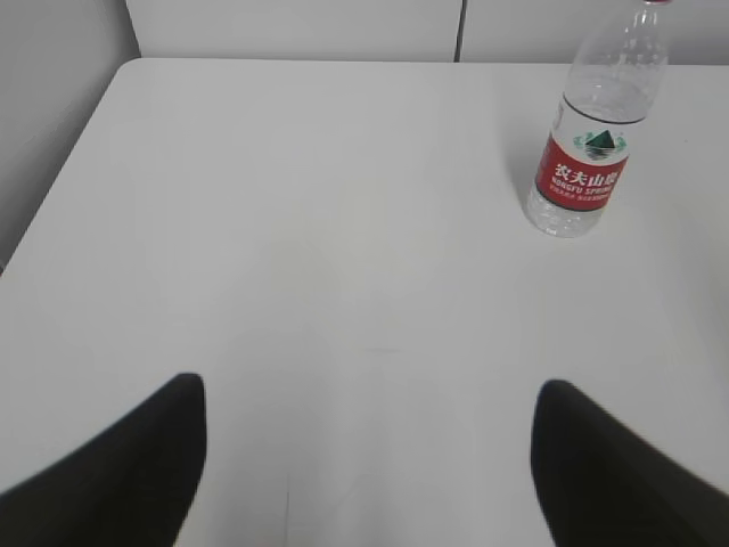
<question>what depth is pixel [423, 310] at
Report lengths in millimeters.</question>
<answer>Depth: 404 millimeters.</answer>
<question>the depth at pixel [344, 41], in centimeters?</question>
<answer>Looks like 65.5 centimeters.</answer>
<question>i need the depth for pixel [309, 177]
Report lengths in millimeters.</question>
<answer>The camera is 510 millimeters from pixel [309, 177].</answer>
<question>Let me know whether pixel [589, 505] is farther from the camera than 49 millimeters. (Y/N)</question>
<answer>Y</answer>
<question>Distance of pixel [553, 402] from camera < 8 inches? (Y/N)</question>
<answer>Y</answer>
